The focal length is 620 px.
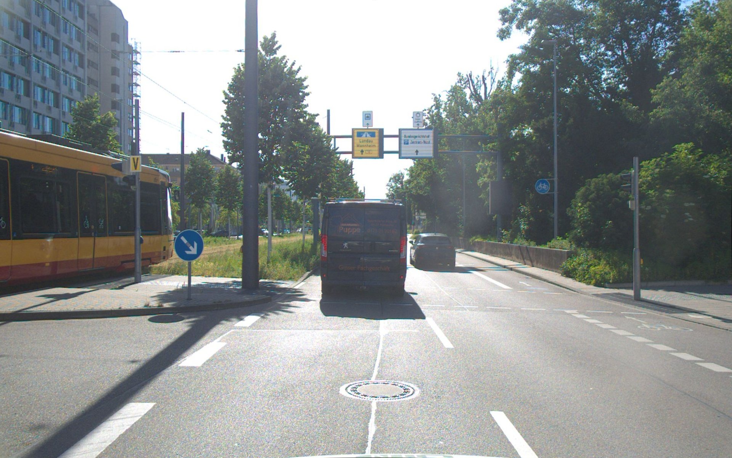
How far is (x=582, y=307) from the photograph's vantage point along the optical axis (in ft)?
44.3

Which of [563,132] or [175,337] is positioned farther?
[563,132]

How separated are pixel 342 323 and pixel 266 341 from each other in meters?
2.04

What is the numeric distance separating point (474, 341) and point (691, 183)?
579 inches

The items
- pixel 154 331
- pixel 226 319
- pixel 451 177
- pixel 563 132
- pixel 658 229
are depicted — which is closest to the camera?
pixel 154 331

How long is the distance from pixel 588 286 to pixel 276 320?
37.2ft

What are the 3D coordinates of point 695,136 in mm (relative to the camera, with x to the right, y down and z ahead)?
(12322, -3205, 23427)

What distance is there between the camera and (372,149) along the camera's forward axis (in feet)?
120

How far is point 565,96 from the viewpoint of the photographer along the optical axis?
31.4 meters

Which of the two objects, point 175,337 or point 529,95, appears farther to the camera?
point 529,95

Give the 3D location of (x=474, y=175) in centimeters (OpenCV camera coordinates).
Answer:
(903, -415, 5396)

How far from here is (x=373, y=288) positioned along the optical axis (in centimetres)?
1396

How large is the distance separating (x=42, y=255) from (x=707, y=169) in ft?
62.1

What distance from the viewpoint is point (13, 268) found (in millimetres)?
12714

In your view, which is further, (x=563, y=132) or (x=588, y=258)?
(x=563, y=132)

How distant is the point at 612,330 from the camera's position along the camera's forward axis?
10.2 m

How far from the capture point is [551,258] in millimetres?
24034

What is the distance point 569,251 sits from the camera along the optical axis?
2193 centimetres

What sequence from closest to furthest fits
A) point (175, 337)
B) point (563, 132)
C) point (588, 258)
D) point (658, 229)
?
point (175, 337), point (658, 229), point (588, 258), point (563, 132)

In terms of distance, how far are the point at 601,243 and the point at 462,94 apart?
42.6 meters

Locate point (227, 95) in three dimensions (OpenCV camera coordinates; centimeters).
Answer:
(-493, -422, 2101)

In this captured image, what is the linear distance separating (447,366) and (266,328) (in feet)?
11.6

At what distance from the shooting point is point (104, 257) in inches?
651
